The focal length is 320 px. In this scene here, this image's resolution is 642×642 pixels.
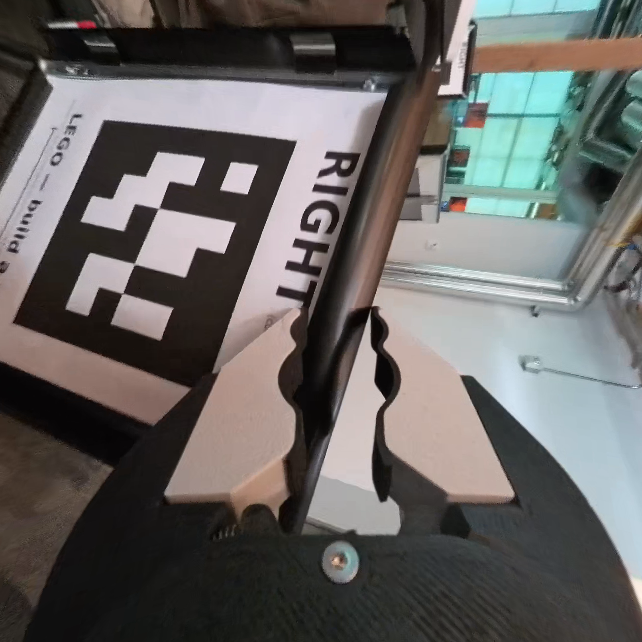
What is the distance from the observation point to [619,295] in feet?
10.21

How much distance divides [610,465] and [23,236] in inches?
111.00

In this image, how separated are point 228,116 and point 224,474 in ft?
0.67

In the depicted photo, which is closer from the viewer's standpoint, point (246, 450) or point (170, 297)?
point (246, 450)

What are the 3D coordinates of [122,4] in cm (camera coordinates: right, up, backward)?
(-36.1, 57.7, -64.9)

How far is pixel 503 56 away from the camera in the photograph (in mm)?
2687

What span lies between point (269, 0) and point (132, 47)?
392 mm

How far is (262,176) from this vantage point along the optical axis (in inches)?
7.13

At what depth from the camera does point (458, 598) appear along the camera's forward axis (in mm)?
42

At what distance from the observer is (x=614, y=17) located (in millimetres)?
4400

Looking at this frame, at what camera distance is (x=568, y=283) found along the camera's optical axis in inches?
120.68

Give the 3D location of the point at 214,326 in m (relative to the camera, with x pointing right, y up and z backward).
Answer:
(-0.053, -0.004, -0.166)

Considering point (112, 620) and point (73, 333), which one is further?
point (73, 333)

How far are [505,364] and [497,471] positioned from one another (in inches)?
116.93

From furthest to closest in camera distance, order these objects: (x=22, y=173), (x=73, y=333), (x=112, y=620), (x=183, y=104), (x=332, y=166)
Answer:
1. (x=22, y=173)
2. (x=183, y=104)
3. (x=73, y=333)
4. (x=332, y=166)
5. (x=112, y=620)

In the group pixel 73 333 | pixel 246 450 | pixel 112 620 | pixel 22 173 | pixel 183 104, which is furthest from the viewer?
pixel 22 173

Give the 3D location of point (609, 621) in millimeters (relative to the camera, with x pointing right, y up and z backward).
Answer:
(40, -41, -39)

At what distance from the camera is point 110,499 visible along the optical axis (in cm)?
6.2

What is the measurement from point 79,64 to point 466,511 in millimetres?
351

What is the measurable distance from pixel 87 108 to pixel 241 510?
287 mm

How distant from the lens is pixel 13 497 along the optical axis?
3.765 ft

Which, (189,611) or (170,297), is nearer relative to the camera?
(189,611)

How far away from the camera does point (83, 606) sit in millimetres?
47
